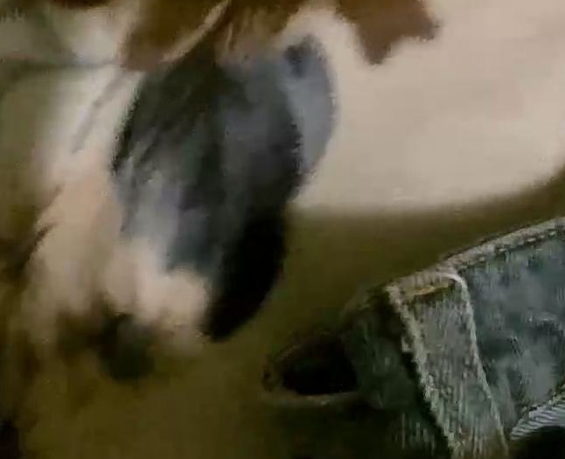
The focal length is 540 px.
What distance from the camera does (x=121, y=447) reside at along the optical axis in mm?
93

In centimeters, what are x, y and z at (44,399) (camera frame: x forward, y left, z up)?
(8.9, 4.6, -2.8)

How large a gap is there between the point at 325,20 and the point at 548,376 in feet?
0.295

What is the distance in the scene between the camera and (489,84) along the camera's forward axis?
12.4 centimetres

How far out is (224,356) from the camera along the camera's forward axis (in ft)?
0.331

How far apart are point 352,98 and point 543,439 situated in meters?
0.083

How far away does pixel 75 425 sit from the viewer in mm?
91

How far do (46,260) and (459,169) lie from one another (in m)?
0.091

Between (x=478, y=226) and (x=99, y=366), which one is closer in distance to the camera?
(x=99, y=366)

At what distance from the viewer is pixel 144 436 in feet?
0.310

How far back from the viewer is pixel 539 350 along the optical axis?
9.5 cm

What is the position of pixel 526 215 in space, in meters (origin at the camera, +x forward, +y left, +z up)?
(0.123, -0.060, 0.004)

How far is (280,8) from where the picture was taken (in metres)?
0.110

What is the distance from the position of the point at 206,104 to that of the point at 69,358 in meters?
0.054

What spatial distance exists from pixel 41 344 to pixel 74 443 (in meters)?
0.019

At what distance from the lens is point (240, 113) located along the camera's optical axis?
10.6 centimetres

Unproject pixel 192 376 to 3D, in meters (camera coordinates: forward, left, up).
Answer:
(0.099, 0.018, -0.027)

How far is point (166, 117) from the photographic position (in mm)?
101

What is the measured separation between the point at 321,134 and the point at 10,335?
0.073m
